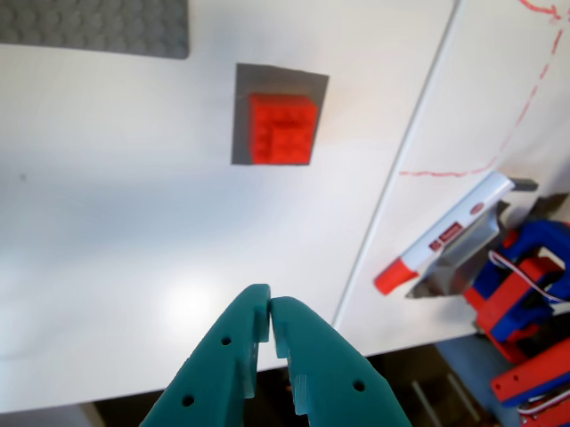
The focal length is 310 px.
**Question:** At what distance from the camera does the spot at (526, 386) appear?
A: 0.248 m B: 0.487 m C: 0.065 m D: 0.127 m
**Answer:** A

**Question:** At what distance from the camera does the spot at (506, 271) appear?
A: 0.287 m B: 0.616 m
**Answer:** A

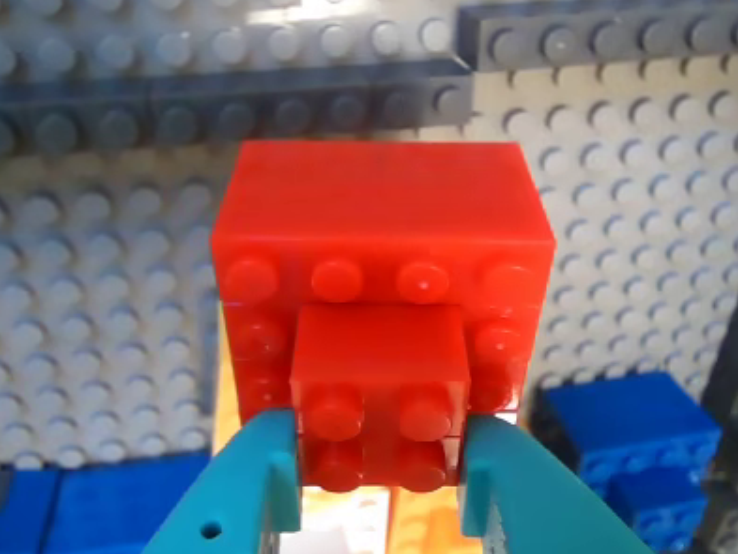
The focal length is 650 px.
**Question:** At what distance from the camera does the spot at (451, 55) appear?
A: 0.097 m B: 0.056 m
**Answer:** A

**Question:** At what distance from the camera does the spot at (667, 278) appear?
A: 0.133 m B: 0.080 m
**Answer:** A

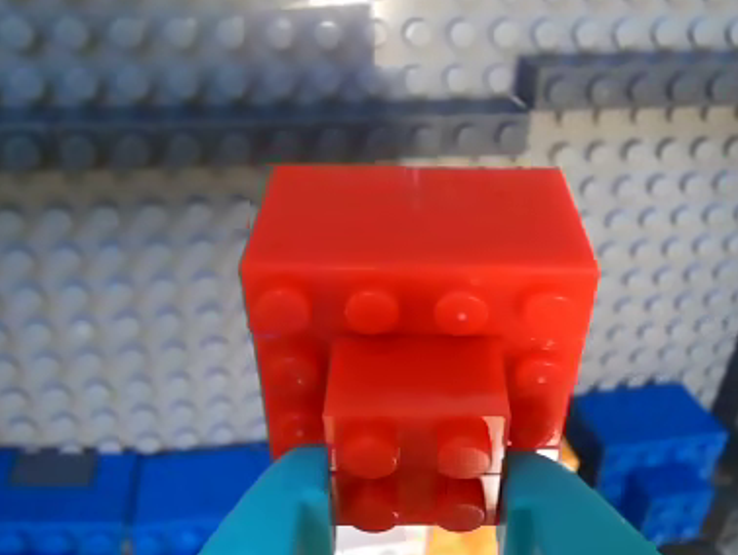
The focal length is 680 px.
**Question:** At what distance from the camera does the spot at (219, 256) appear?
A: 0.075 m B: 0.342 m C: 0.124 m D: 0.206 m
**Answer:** C

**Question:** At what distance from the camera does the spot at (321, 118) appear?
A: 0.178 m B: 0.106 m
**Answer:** B

